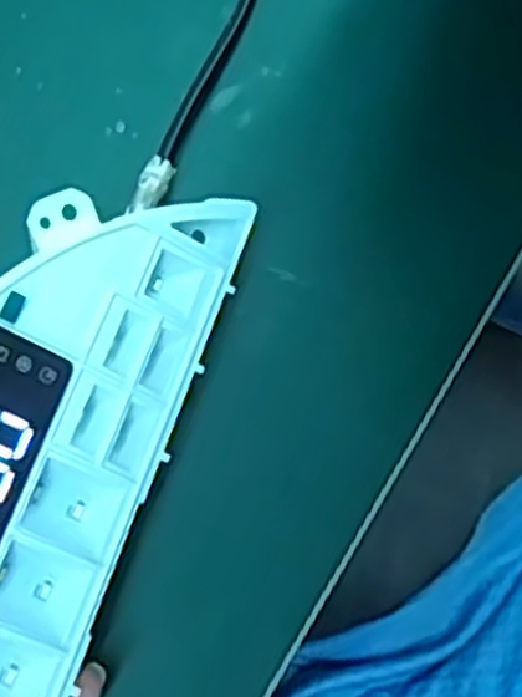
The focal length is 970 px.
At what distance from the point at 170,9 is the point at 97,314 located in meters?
0.113

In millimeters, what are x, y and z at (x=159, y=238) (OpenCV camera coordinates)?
(-25, -28, 240)

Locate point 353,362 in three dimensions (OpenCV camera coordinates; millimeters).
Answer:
(26, 3, 278)

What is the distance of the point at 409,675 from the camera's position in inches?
15.46

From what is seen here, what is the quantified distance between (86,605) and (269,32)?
0.559 feet

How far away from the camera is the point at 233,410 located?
27.2cm

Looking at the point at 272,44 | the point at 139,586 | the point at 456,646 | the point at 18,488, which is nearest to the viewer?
the point at 18,488

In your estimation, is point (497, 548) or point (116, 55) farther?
point (497, 548)

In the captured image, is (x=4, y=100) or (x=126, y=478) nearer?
(x=126, y=478)

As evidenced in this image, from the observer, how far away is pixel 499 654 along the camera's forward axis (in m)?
0.384

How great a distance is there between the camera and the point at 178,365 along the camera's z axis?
0.243 metres

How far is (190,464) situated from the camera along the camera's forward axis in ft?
0.878

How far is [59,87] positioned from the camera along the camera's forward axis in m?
0.273

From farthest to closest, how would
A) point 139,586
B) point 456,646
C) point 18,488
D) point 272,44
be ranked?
point 456,646 → point 272,44 → point 139,586 → point 18,488

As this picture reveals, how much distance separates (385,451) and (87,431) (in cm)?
8.8

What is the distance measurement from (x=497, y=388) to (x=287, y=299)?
0.522 feet

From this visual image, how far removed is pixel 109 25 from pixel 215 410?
0.391 ft

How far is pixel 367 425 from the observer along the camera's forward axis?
0.907 ft

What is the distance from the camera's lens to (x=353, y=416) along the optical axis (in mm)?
276

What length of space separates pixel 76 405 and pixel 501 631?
0.734 ft

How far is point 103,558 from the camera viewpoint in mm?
231

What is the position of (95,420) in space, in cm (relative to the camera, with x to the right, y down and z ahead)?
(-3.9, 1.6, 23.1)

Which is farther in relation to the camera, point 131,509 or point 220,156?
point 220,156
